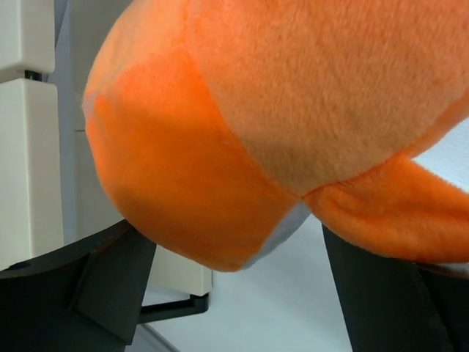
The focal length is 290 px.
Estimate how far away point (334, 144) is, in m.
0.066
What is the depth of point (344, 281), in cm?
11.6
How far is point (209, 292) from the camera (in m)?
0.396
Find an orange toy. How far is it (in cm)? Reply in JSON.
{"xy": [235, 113], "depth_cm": 7.1}
